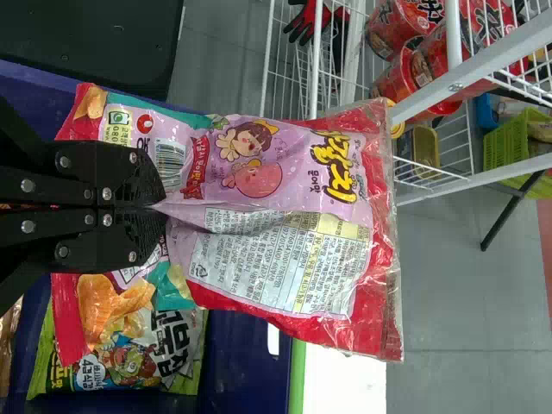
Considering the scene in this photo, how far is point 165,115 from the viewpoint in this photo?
0.19 metres

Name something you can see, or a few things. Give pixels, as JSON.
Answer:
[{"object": "snack bag", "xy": [345, 294]}, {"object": "crate", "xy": [246, 372]}]
